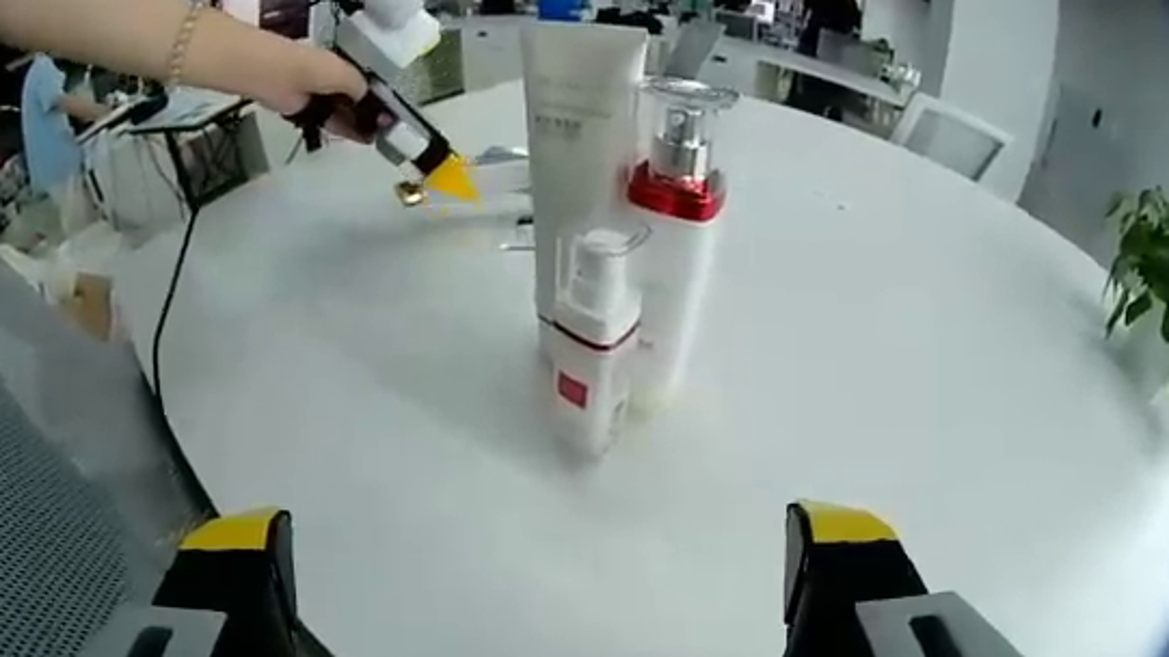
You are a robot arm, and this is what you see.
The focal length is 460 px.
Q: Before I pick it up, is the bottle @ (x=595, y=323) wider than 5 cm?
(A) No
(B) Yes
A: A
